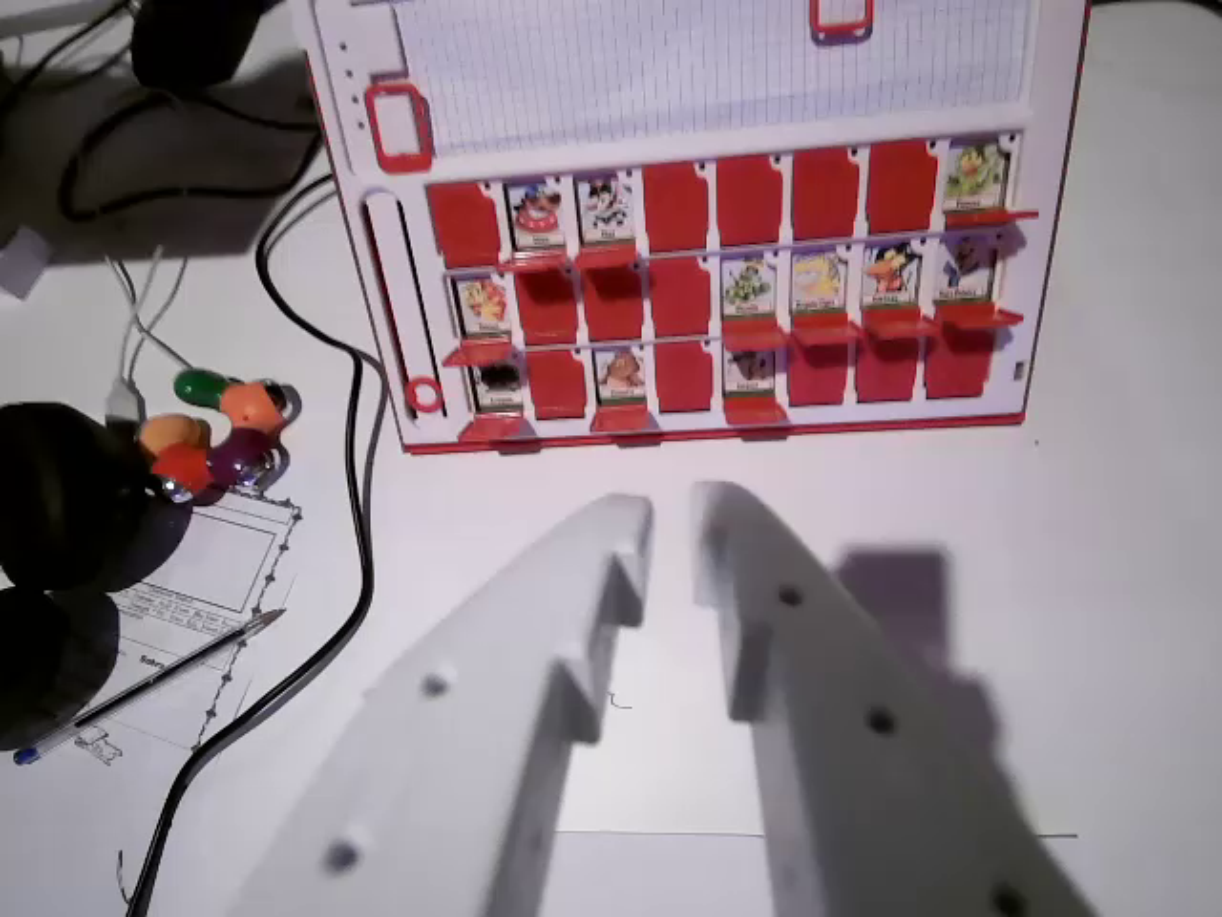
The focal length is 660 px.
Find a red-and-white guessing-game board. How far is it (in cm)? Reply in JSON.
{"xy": [707, 287], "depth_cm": 30.3}
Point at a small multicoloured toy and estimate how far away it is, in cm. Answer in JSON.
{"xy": [226, 432], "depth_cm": 37.1}
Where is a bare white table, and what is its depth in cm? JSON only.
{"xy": [1127, 574], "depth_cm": 29.3}
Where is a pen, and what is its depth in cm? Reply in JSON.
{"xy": [151, 682], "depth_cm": 32.5}
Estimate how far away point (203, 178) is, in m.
0.453
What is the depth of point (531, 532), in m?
0.332
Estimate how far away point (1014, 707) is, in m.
0.279
